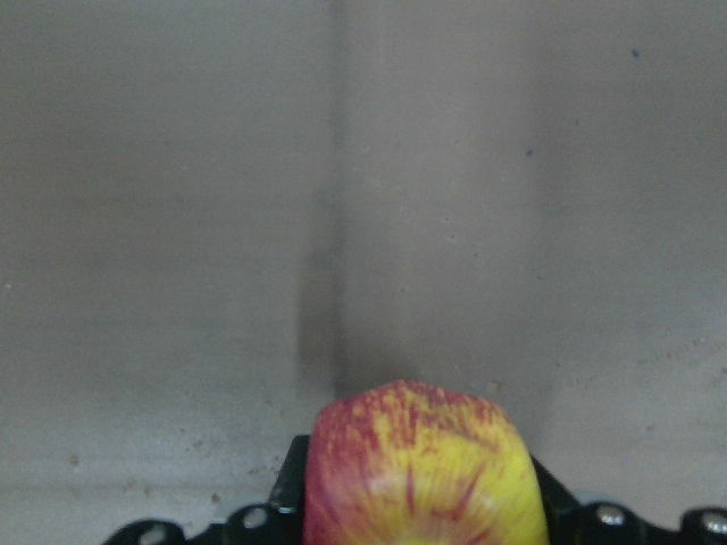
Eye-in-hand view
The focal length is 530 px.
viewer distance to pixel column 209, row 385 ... 16.8 centimeters
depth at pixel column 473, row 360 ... 17.1 centimeters
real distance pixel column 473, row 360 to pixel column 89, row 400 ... 12.3 centimeters
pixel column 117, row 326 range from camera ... 16.7 centimeters
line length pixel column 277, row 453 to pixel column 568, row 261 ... 11.3 centimeters
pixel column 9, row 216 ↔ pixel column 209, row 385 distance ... 8.2 centimeters
